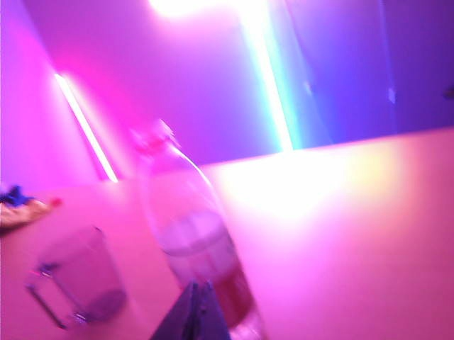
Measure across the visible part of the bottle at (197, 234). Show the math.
Physical span ≈ 5.9 cm
Endpoints: (161, 247), (224, 225)
Apparent span = √((224 - 161)² + (247 - 225)²) = 67 px
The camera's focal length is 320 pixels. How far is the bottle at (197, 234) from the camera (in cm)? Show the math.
Distance = focal length × physical span / apparent span = 320 × 5.9 / 67 = 28.2 cm
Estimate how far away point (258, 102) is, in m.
1.924
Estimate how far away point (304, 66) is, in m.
1.773
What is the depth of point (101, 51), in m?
2.144
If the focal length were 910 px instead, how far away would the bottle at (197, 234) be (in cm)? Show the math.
Distance = focal length × physical span / apparent span = 910 × 5.9 / 67 = 80.1 cm
